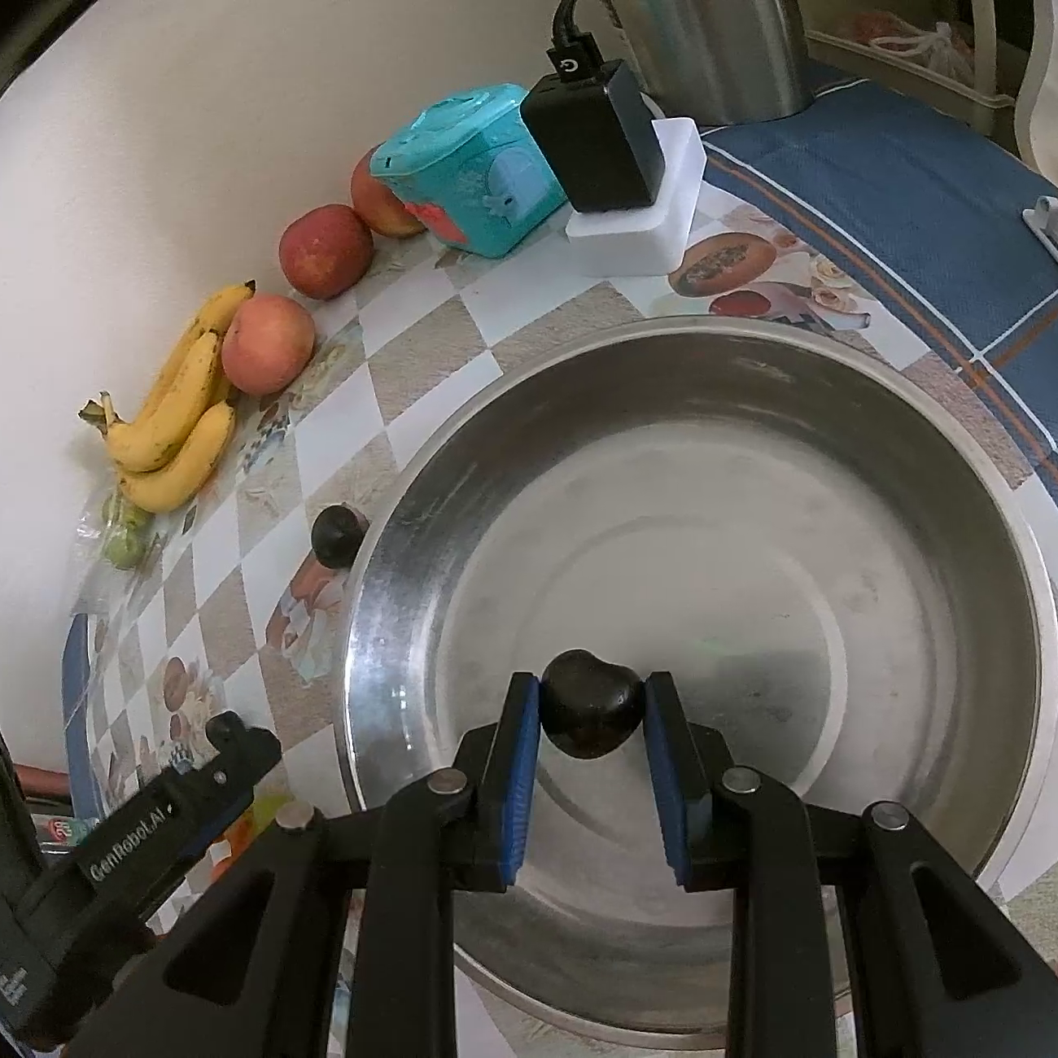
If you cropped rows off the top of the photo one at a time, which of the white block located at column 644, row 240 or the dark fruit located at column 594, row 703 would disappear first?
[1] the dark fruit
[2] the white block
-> [2] the white block
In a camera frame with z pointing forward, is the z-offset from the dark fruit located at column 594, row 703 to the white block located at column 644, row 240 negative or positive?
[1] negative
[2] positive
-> [2] positive
